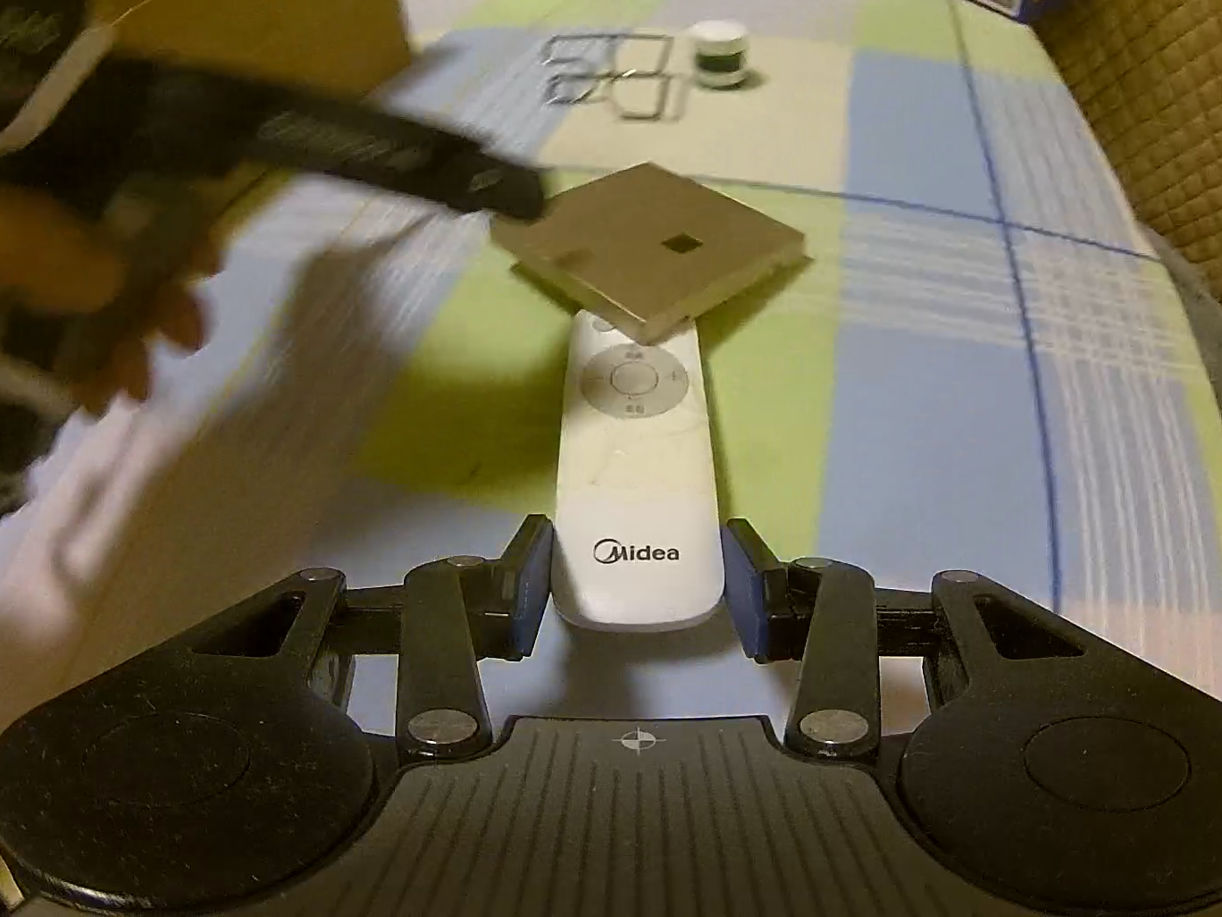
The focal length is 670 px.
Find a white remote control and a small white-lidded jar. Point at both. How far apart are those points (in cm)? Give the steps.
White remote control: pixel (636, 503), depth ≈ 14.5 cm
Small white-lidded jar: pixel (720, 43), depth ≈ 32.2 cm
Offset in the image plane ≈ 20.8 cm
Depth offset = 32.2 - 14.5 = 17.7 cm
Straight-line distance = √(offset in the image plane² + depth offset²) = √(20.8² + 17.7²) = 27.3 cm
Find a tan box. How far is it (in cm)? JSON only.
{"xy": [646, 248], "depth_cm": 23.0}
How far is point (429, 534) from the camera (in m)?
0.19
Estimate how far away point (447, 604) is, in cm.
8.4
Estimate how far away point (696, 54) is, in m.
0.33
